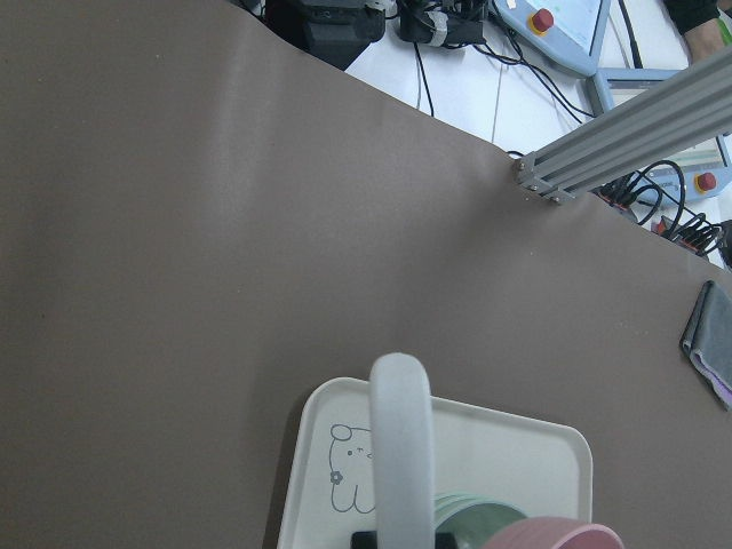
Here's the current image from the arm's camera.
**The spot at pixel x=227, y=270 and the spot at pixel x=180, y=29: distance? In millimeters, please. No need to be exact.**
roughly 200 mm

**How far away does the spot at pixel x=668, y=80 sit from the point where this was shot? In millimeters, please. No need to be exact.**
roughly 416 mm

**Estimate the distance that separates the spot at pixel x=724, y=97 and the spot at pixel x=364, y=486. In millimeters, please. No need to be exact.**
roughly 404 mm

**What's the straight distance from the spot at pixel x=668, y=80 over to the spot at pixel x=629, y=264? In millimeters, please. No need to be exact.**
roughly 268 mm

**Find the distance between the spot at pixel x=206, y=206 and the camera. In millimeters, please. No need to be exact.**
roughly 409 mm

**Say the depth of the spot at pixel x=629, y=264. In millimeters, please. No need to be exact.**
roughly 632 mm

**So how far away from us is the spot at pixel x=364, y=486 in this picture? In millimeters, please. No need to be exact.**
roughly 419 mm

